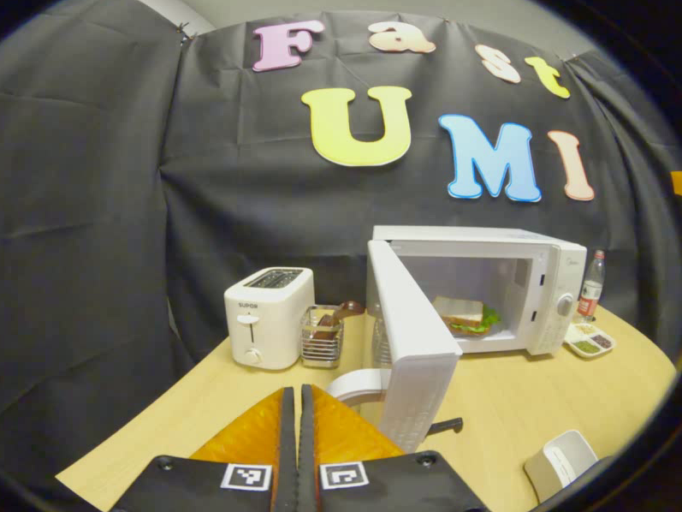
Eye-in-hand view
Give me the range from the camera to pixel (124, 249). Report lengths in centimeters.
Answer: 58.0 cm
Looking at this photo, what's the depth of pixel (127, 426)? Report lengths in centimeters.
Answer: 23.9 cm
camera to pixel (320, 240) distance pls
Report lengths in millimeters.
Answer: 791 mm
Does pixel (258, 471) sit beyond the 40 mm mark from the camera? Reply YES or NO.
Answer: YES
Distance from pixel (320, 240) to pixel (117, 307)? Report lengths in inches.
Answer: 24.6 in
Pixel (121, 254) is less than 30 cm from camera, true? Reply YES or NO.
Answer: NO
